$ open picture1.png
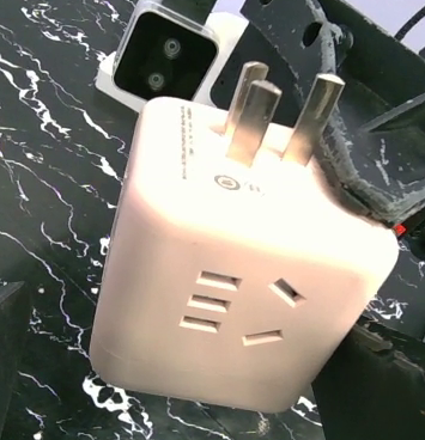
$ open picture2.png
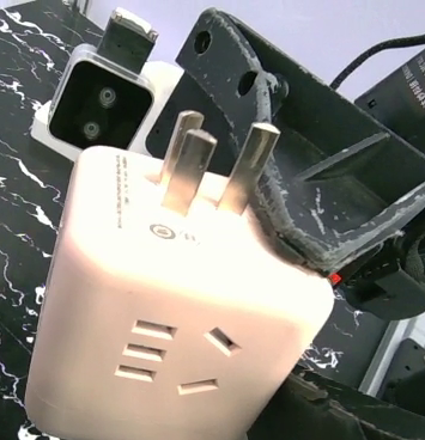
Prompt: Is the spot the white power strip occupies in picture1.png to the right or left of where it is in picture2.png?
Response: right

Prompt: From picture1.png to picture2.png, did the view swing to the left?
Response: no

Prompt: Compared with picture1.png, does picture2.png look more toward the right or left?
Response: right

